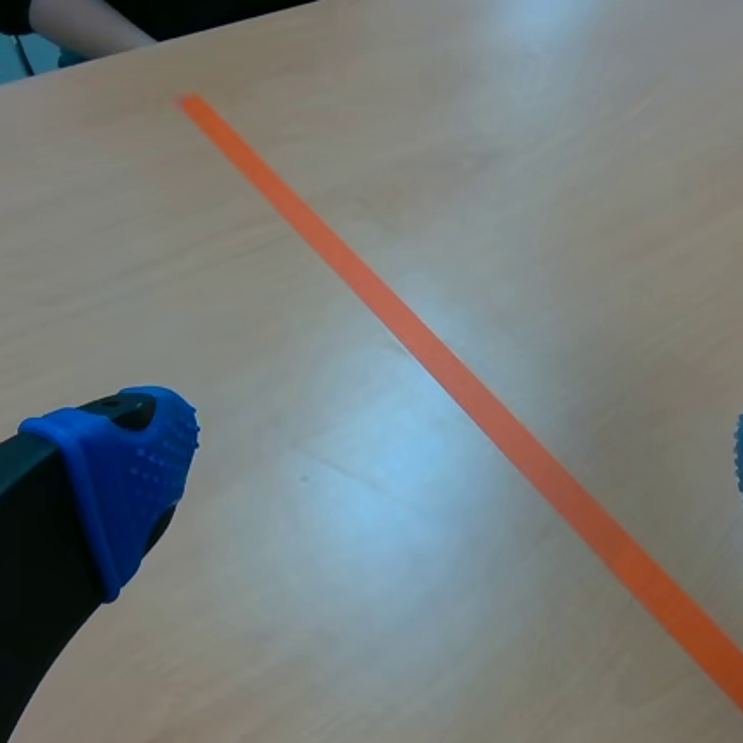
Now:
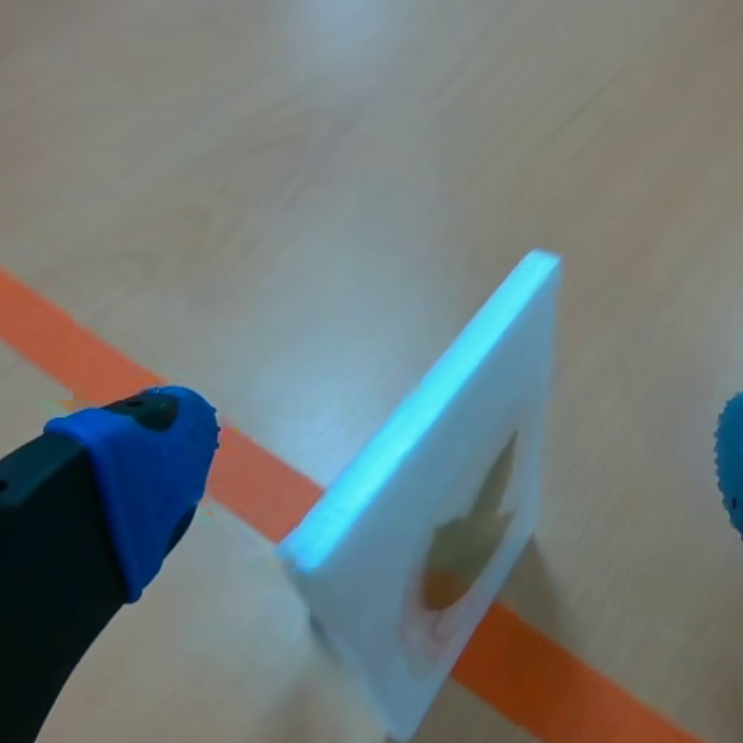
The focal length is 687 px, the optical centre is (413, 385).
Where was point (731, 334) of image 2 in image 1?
[640, 315]
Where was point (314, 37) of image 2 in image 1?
[481, 106]
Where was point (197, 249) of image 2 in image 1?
[391, 206]
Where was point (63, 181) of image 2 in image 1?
[328, 153]
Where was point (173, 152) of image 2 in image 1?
[388, 153]
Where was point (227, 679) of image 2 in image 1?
[368, 377]
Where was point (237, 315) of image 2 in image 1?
[404, 242]
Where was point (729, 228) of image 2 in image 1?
[666, 268]
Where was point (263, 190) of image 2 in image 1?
[431, 186]
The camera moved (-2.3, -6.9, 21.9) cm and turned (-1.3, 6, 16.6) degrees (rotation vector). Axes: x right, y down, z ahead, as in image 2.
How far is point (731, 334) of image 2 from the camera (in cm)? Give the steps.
Same point in image 1: (640, 315)
Lens distortion: small
With the camera's turn undone = (640, 315) rotated by (1.3, -6, -16.6) degrees = (534, 251)
Disparity in x = 534 - 731 = -197 px
Pixels from centre = 534 - 413 = 121 px
Depth = (focal length * move right - pixels from centre * move ahead) / disparity = (687 * (-2.3) - 121 * 21.9) / (-197) = (-1580.1 - 2649.9) / (-197) = -4230 / (-197) = 21.5 cm
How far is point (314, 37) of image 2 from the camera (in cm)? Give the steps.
Same point in image 1: (481, 106)
Lens distortion: small
With the camera's turn undone = (481, 106) rotated by (1.3, -6, -16.6) degrees = (325, 90)
Disparity in y = 90 - 37 = 53 px
Pixels from centre = 90 - 385 = -295 px
Depth = (focal length * move down - pixels from centre * move ahead) / disparity = (687 * (-6.9) - (-295) * 21.9) / 53 = (-4740.3 - (-6460.5)) / 53 = 1720.2 / 53 = 32.5 cm
